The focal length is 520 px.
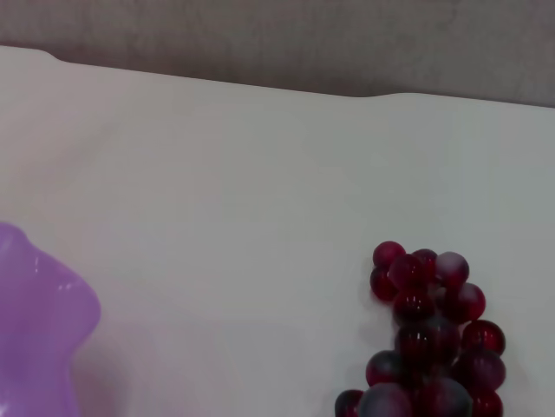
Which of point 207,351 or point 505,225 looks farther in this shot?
point 505,225

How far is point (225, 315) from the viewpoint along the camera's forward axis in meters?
0.264

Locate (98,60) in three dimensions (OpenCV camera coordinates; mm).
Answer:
(-204, -165, 584)

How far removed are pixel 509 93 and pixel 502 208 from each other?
18.0 cm

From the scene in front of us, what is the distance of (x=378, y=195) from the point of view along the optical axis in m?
0.352

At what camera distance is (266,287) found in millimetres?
280

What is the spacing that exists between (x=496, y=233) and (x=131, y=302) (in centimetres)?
21.5

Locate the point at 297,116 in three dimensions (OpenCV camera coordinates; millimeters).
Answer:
(12, -79, 447)

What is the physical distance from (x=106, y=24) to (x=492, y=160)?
1.344 ft

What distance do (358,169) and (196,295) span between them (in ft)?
0.528

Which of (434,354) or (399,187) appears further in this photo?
(399,187)

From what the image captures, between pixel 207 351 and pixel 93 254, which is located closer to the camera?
pixel 207 351

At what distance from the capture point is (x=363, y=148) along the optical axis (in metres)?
0.404

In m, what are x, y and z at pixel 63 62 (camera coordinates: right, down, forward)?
(-0.229, -0.154, 0.553)

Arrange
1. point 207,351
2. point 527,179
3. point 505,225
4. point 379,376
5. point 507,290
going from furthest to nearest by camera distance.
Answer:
point 527,179, point 505,225, point 507,290, point 207,351, point 379,376

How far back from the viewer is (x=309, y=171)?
376mm

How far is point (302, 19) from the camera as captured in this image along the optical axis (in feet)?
1.614

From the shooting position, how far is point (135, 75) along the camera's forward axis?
1.714ft

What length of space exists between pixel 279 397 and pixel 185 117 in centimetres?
28.3

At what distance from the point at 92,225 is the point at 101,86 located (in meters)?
0.224

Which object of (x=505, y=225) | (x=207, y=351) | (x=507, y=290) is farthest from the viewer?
(x=505, y=225)

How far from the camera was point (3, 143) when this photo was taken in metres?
0.411

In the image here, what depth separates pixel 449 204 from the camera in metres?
0.344
